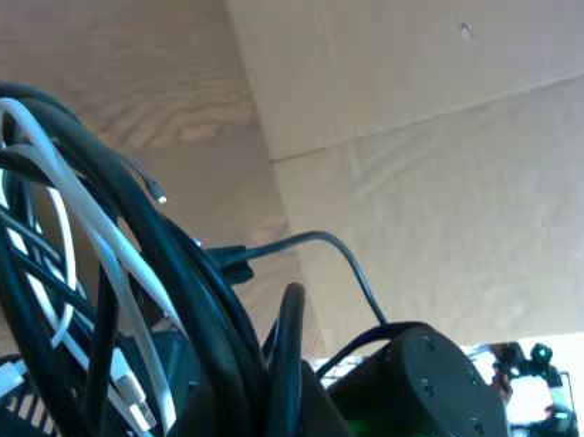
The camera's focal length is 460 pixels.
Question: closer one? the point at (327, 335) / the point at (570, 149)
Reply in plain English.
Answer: The point at (570, 149) is closer.

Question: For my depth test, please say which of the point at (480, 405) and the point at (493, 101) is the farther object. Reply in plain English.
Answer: The more distant is the point at (493, 101).

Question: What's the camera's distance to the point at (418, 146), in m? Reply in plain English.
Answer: The depth is 0.801 m.

